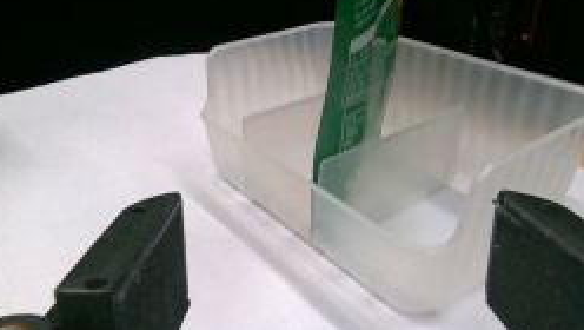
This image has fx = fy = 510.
distance from camera to the packet in meters? If something is missing from the image, reply "None". 0.268 meters
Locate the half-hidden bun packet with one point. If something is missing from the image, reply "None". None
